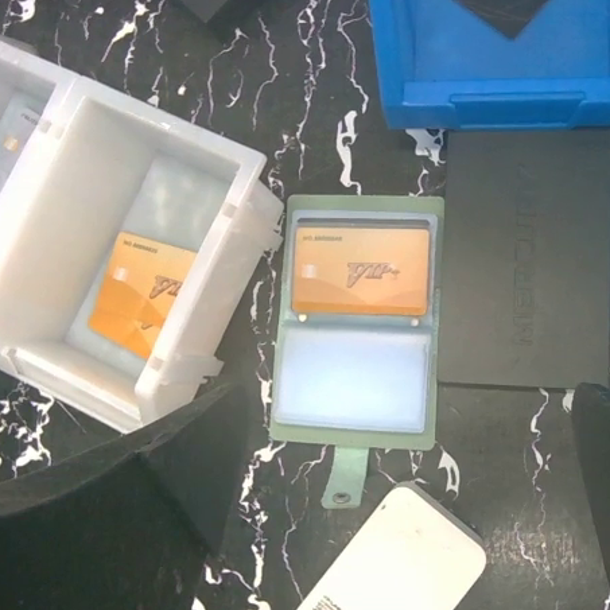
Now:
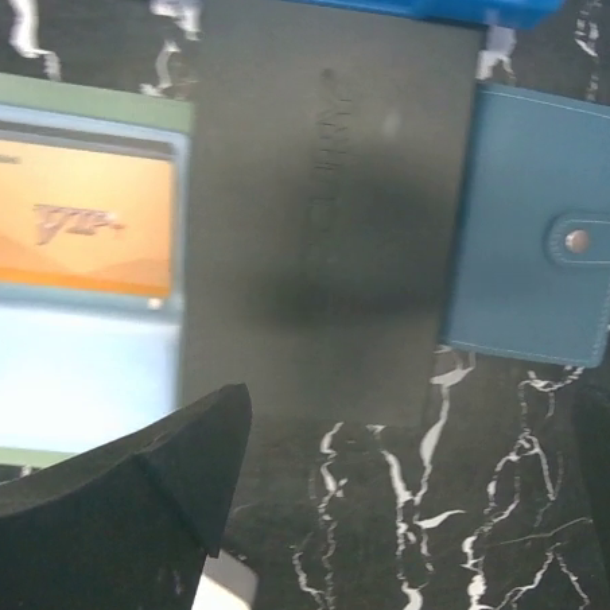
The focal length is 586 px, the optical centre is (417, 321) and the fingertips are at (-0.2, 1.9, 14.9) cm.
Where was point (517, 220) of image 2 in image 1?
out of view
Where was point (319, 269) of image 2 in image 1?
[525, 283]
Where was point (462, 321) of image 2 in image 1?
out of view
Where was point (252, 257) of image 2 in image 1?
[482, 278]
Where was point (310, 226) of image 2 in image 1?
[518, 257]
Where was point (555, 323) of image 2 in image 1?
out of view
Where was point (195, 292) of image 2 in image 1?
[446, 305]
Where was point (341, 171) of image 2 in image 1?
[534, 223]
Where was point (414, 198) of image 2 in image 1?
[582, 233]
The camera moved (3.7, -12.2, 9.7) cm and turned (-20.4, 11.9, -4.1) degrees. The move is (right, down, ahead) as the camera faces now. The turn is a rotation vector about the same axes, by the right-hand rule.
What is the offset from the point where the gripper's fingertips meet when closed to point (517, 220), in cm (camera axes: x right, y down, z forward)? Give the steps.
In image 1: out of view, so can't triangulate
Estimated depth ≈ 23.0 cm
Right of the camera = (x - centre x) × depth / focal length = (517 - 417) × 23.0 / 586 = 3.9 cm
Down from the camera = (y - centre y) × depth / focal length = (220 - 321) × 23.0 / 586 = -4.0 cm
Offset = (right, down, depth) - fingertips = (3.9, -4.0, 23.0) - (-0.2, 1.9, 14.9) = (4.1, -5.9, 8.1) cm
Between the fingers? no
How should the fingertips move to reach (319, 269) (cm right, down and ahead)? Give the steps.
In image 1: (525, 283)
Lens distortion: small
Corrected for the turn = (525, 283) rotated by (20.4, -11.9, 4.1) degrees = (416, 65)
Shift in y = 65 - 269 = -204 px
Pixels from centre = 65 - 321 = -256 px
Depth = (focal length × move down - pixels from centre × move ahead) / shift = (586 × (-12.2) - (-256) × 9.7) / (-204) = (-7149.2 - (-2483.2)) / (-204) = -4666 / (-204) = 22.9 cm
Right of the camera = (x - centre x) × depth / focal length = (319 - 417) × 22.9 / 586 = -3.8 cm
Down from the camera = (y - centre y) × depth / focal length = (269 - 321) × 22.9 / 586 = -2.0 cm
Offset = (right, down, depth) - fingertips = (-3.8, -2.0, 22.9) - (-0.2, 1.9, 14.9) = (-3.6, -3.9, 8.0) cm
Between the fingers? no
